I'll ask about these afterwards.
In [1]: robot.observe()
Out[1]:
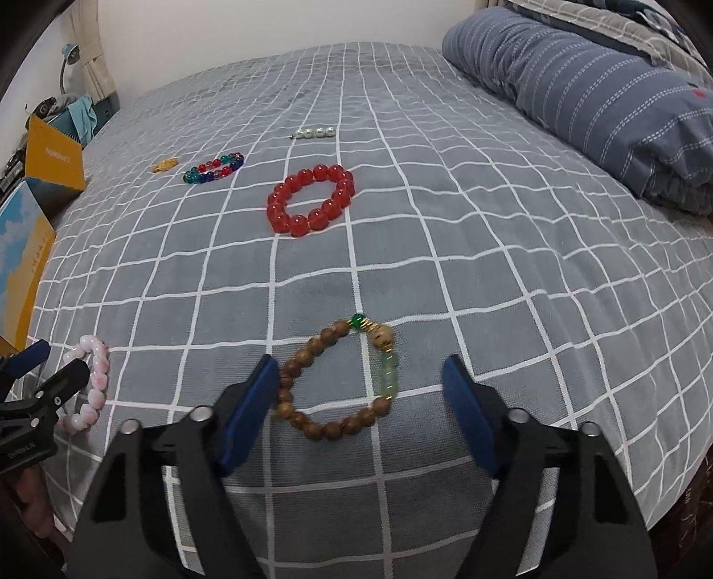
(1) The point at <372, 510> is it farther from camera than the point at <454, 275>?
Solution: no
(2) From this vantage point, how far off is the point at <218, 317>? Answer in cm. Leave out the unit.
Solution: 13.9
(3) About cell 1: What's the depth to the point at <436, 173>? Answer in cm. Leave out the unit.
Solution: 21.8
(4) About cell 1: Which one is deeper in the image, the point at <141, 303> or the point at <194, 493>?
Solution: point at <141, 303>
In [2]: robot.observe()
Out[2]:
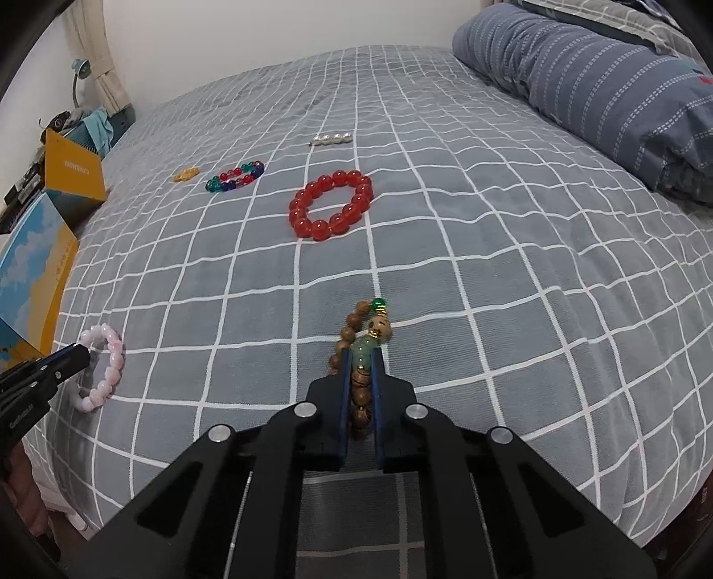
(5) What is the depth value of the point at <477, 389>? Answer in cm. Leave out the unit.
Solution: 11.6
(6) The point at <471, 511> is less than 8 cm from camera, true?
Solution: yes
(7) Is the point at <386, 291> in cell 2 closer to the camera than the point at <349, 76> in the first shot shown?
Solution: yes
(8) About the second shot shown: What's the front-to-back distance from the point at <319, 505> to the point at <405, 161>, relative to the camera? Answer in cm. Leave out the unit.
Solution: 15.0
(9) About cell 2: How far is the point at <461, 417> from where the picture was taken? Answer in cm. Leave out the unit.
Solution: 10.8
